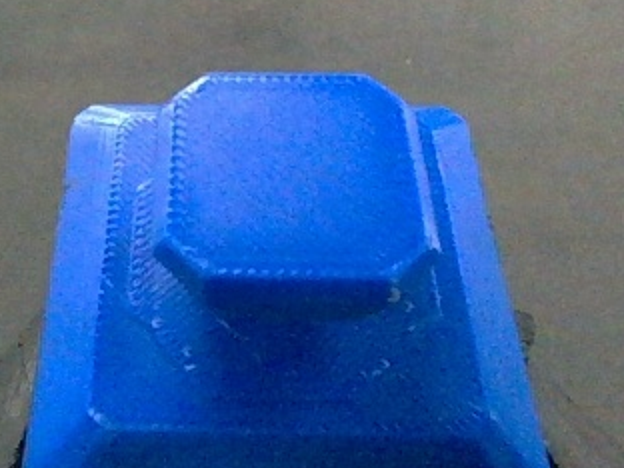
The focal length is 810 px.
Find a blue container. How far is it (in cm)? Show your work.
Pixel: (283, 411)
Edges: (43, 343), (517, 343)
Apparent size = 517 - 43 = 474 px
Physical size ≈ 4.0 cm
Distance = focal length × physical size / apparent size = 810 × 4.0 / 474 = 6.8 cm
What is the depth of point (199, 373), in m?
0.064
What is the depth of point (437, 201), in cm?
7.2
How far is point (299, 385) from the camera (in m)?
0.064
